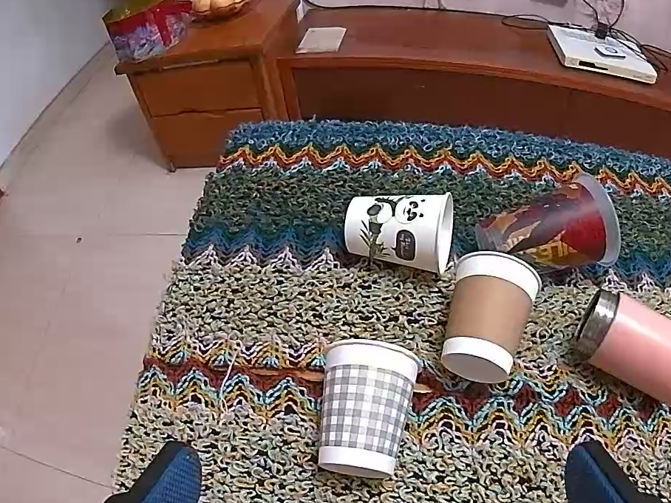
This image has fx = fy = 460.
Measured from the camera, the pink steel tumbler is 31.7 cm away.
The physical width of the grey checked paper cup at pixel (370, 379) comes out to 5.9 cm.
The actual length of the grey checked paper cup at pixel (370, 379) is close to 9.2 cm.
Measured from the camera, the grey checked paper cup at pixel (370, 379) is 30.3 cm away.
